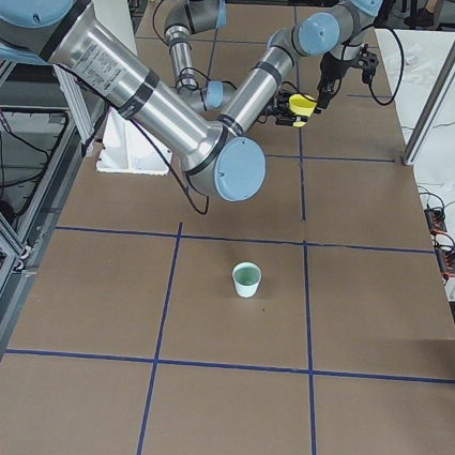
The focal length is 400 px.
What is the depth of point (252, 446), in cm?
90.8
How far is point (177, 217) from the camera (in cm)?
129.8
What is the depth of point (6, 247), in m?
2.054
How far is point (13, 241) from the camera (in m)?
2.094
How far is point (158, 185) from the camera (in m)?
1.377
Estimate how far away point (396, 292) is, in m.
1.138
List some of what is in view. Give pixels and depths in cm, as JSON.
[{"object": "orange black connector block", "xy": [445, 248], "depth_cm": 129.5}]
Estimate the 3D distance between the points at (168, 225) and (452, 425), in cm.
94.0
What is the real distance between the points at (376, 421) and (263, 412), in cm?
26.6
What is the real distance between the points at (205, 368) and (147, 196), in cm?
63.1
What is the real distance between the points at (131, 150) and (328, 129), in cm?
76.8
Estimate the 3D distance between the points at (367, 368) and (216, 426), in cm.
40.7
